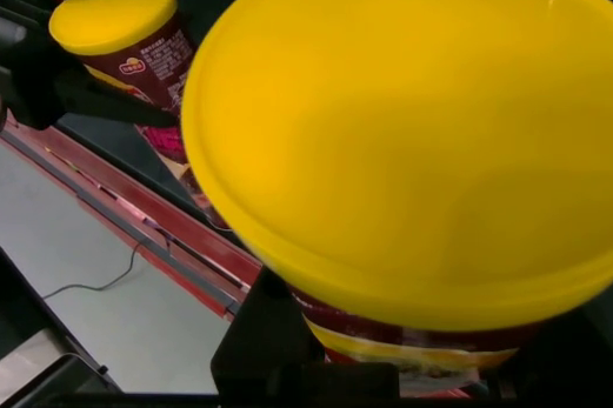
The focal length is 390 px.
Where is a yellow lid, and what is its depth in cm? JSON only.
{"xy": [112, 14], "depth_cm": 21.3}
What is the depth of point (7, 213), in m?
1.637
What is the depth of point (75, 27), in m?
0.210
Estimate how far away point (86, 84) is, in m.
0.230
